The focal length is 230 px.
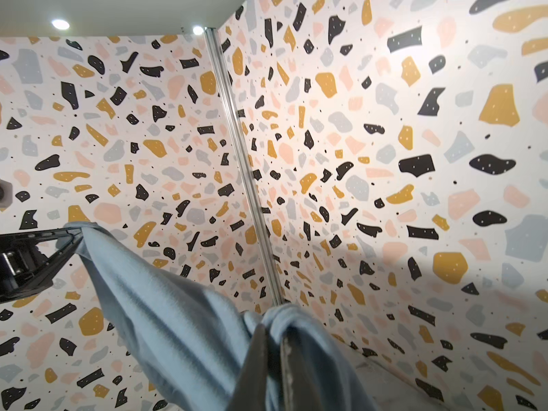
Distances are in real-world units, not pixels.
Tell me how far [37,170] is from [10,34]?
0.880ft

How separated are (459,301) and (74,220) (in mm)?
863

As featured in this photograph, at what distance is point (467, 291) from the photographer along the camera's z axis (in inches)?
16.25

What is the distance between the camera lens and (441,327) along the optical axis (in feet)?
1.546

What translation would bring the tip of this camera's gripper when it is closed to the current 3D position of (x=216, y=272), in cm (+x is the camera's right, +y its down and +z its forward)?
(-19.5, 16.7, 70.2)

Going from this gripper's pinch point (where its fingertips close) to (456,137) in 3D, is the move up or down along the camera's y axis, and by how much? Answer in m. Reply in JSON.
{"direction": "up", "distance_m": 0.149}

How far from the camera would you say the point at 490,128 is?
32.2 cm

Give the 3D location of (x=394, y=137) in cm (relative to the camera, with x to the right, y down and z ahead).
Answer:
(22.2, -11.9, 42.4)

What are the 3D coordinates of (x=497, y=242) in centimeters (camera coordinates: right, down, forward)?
(34.7, 5.4, 35.7)

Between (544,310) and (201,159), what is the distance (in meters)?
0.798

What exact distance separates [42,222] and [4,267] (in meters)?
0.384

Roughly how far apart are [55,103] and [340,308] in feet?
2.923

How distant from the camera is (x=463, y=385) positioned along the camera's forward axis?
0.474m

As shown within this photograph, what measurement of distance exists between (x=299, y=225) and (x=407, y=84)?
0.436 m

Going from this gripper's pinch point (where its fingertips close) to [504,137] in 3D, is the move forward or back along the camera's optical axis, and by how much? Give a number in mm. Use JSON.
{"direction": "forward", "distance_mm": 220}

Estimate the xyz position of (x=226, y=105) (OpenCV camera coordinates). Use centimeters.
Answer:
(-15.4, -30.4, 74.7)

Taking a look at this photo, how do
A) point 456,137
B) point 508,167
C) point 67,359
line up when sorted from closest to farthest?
point 508,167 → point 456,137 → point 67,359

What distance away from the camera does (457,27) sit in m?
0.316

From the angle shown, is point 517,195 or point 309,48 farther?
point 309,48

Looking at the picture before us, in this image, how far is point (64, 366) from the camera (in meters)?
0.574

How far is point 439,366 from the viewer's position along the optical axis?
1.650 feet

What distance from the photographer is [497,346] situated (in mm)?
403

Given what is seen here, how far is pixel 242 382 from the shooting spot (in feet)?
0.215

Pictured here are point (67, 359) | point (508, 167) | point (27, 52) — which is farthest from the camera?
point (67, 359)

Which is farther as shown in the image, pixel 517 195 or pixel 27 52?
pixel 27 52

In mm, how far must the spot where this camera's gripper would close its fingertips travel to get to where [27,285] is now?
322

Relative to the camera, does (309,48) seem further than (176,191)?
No
